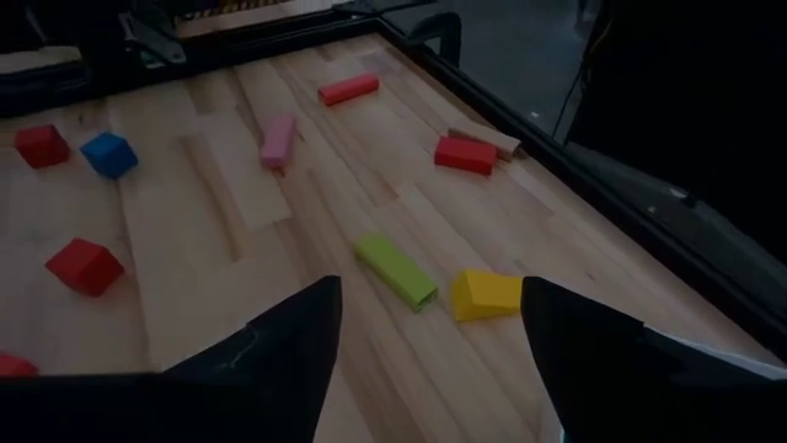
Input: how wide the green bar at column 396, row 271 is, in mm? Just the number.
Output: 27
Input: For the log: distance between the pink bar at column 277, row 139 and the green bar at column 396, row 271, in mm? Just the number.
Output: 208
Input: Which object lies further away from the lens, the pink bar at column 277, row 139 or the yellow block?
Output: pink bar
